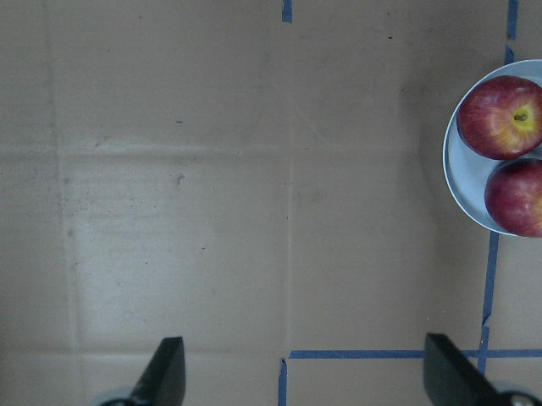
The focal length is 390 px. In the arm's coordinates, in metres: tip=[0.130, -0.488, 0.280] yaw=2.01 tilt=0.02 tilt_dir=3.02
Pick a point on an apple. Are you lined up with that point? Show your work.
Apple: pixel (500, 116)
Where the gripper would land: (282, 234)
Gap right in the picture ≈ 0.198 m
Gap up in the picture ≈ 0.116 m
Picture right, in the arm's axes = (cos(yaw), sin(yaw)) = (cos(2.01), sin(2.01)) = (-0.425, 0.905)
Picture up, in the arm's axes = (-sin(yaw), cos(yaw)) = (-0.905, -0.425)
Move = gap right · picture right + gap up · picture up = 0.198 · (-0.425, 0.905) + 0.116 · (-0.905, -0.425) = (-0.189, 0.130) m
Goal = tip + move = (0.130, -0.488) + (-0.189, 0.130) = (-0.059, -0.358) m
Length of the move = √((-0.189)² + 0.130²) = 0.229 m
Lined up (within 0.02 m)? 0.229 ≥ 0.02, so no
